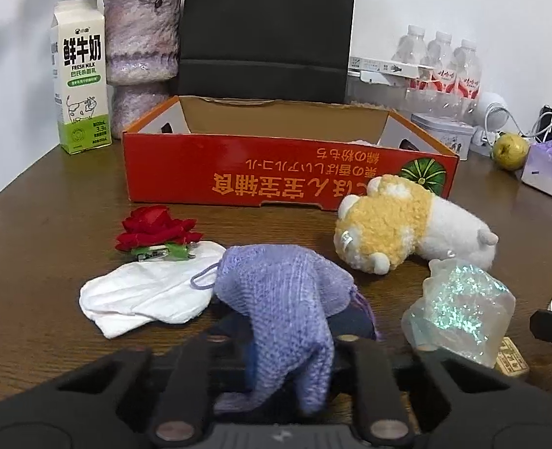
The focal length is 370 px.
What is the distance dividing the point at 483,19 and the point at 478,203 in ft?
1.528

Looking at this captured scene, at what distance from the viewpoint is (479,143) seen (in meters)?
0.659

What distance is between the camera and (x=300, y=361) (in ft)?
0.324

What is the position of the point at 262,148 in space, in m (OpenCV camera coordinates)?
(-0.012, -0.067, 0.318)

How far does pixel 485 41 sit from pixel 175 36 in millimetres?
610

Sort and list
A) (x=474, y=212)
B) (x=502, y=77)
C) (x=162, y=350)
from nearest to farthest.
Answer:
(x=162, y=350), (x=474, y=212), (x=502, y=77)

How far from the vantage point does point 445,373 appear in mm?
77

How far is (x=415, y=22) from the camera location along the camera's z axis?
0.587 metres

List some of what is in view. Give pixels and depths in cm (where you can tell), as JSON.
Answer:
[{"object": "iridescent clear wrapper", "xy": [457, 310]}, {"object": "red box", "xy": [290, 177], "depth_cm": 33.4}]

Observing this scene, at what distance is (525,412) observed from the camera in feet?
0.175

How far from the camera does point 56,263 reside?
24.8cm

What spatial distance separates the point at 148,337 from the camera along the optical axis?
19.4 cm

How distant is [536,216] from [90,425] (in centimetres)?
51.7

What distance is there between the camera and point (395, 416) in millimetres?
62

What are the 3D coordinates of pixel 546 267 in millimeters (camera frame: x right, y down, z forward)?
(269, 41, 289)

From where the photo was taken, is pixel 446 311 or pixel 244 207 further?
pixel 244 207

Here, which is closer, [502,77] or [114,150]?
[114,150]

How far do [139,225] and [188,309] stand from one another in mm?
73
